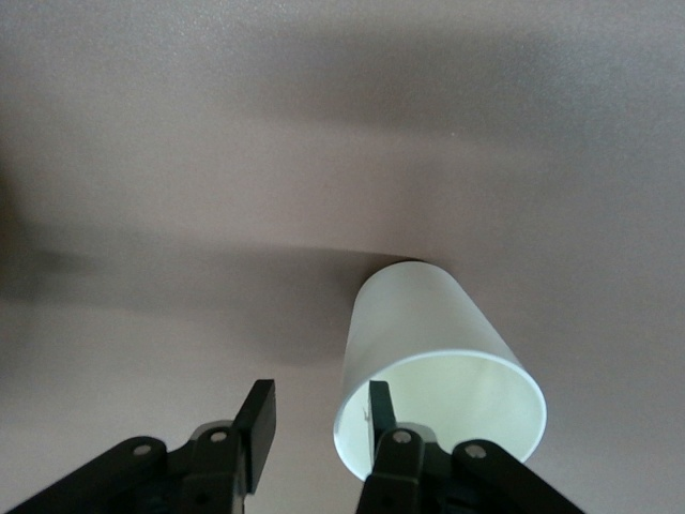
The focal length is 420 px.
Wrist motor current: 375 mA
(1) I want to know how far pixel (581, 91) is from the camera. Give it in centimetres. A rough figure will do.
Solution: 17 centimeters
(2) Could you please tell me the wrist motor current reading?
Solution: The wrist motor current is 375 mA.
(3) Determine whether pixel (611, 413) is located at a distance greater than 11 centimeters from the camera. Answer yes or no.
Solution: yes
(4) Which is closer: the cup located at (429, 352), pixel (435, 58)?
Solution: the cup located at (429, 352)
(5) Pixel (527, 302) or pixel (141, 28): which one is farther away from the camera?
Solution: pixel (527, 302)
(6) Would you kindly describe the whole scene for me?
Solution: A plain white cup rests on a smooth, greyish-beige surface, with its open end facing the camera. Two black gripper fingers reach in from the bottom of the view, and one of them overlaps the cup's opening. Soft shadows fall across the otherwise empty surface.
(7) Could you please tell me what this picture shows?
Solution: The picture shows a white cup on a plain greyish surface, with the black fingers of a gripper at the bottom edge.
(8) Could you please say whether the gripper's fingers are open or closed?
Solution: The gripper's fingers are open.
